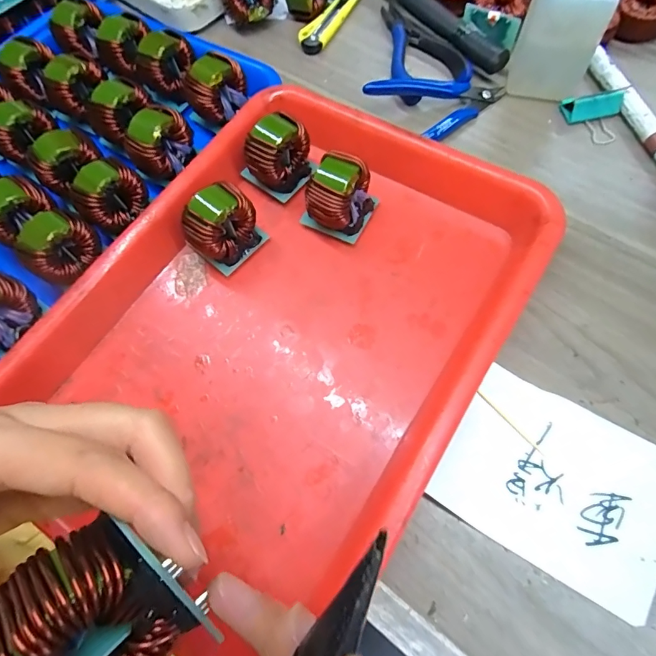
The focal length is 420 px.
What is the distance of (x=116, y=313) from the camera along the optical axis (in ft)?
0.985

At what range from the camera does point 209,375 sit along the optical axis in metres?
0.283

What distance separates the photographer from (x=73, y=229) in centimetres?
28.7

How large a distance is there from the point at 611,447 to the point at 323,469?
0.557ft

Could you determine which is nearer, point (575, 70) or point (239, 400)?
point (239, 400)

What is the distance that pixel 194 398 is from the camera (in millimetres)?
277

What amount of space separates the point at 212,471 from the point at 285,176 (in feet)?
0.718

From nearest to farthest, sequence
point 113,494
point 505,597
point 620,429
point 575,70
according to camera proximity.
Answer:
point 113,494 < point 505,597 < point 620,429 < point 575,70

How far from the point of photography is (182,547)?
0.378 ft

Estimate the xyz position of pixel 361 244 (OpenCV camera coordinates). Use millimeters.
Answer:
(25, -62, 316)

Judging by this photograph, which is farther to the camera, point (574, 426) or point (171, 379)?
point (171, 379)

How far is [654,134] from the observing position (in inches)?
12.88

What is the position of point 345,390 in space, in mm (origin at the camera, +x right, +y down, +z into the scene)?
(11, 40, 274)

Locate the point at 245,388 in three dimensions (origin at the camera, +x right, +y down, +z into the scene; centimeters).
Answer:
(-5.4, 4.0, 27.9)

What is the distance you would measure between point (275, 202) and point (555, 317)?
0.727ft

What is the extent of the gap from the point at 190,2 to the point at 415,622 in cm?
53.6

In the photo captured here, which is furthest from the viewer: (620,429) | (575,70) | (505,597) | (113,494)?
(575,70)

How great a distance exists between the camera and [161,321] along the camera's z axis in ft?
0.990

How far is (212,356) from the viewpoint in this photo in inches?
11.37

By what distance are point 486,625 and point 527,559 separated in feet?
0.133

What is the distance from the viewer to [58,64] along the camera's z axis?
0.349 meters

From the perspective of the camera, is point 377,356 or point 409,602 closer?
point 409,602

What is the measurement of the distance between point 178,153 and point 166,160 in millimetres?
17
